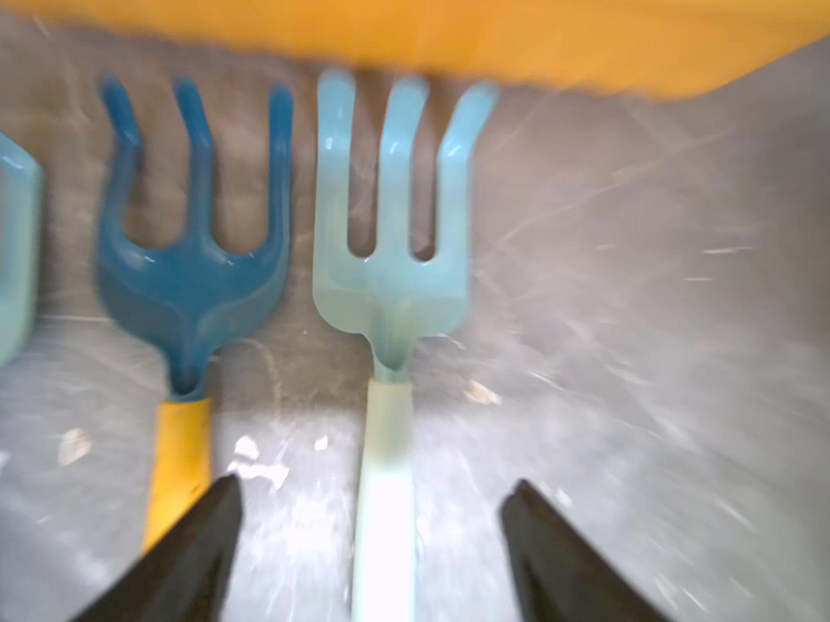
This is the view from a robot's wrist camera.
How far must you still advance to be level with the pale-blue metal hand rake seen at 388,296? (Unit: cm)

~7.3 centimetres

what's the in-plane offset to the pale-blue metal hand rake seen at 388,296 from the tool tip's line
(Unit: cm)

right 1.0 centimetres, then up 2.2 centimetres

